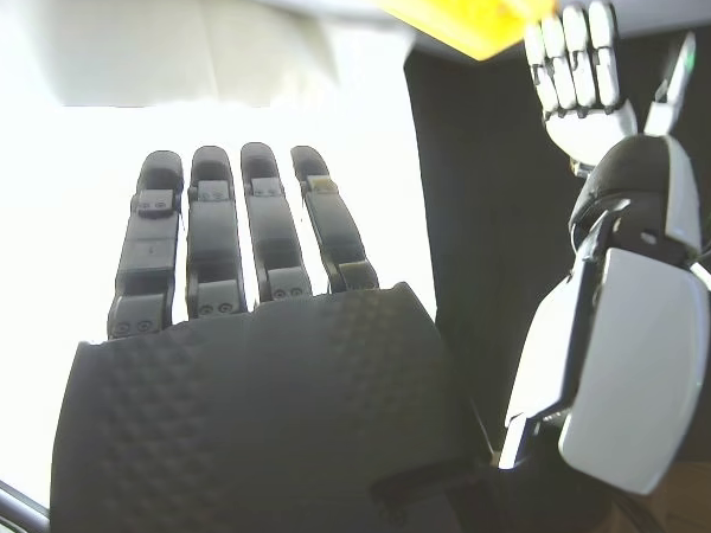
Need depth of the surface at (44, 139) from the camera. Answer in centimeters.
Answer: ~34.4 centimeters
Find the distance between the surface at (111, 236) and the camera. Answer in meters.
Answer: ~0.389 meters
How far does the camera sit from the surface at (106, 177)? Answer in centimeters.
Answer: ~38.4 centimeters
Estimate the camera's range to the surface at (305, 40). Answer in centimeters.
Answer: ~52.8 centimeters
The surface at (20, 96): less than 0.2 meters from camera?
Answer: Nope
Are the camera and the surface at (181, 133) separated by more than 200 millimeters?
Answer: Yep
